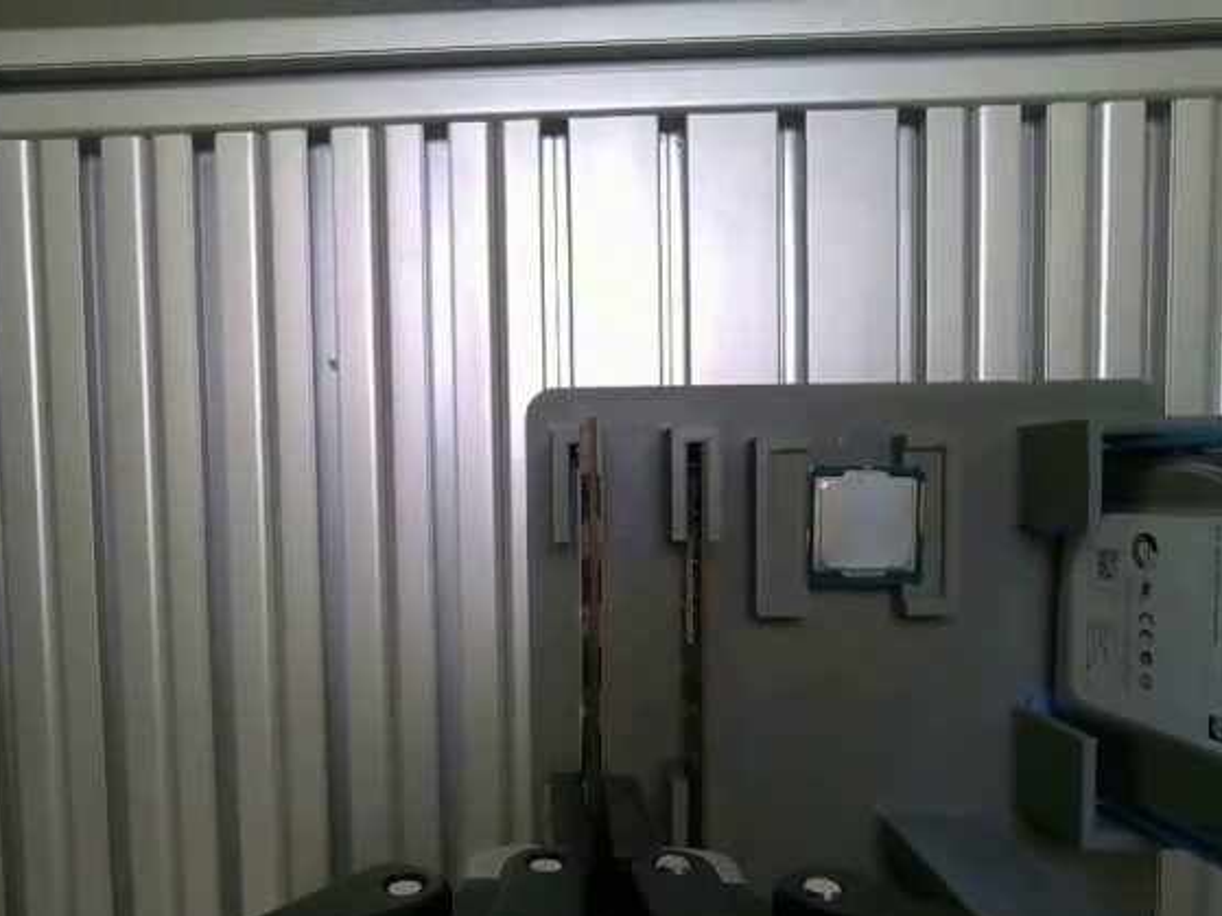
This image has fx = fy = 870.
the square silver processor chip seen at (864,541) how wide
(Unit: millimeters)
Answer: That'd be about 34 millimeters.
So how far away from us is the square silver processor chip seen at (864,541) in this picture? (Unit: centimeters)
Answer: It's about 27 centimeters away.
